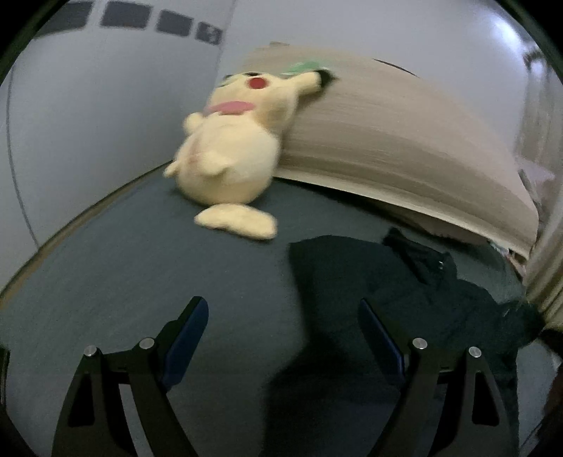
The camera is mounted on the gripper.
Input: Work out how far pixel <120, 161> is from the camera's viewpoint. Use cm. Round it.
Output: 81 centimeters
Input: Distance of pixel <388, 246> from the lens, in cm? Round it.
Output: 36 centimeters
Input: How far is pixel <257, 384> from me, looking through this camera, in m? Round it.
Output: 0.16 meters
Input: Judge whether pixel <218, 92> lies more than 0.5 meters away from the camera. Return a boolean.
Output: false
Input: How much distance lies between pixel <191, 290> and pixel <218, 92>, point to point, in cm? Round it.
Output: 34 centimeters
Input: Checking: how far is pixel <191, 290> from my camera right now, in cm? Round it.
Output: 23 centimeters
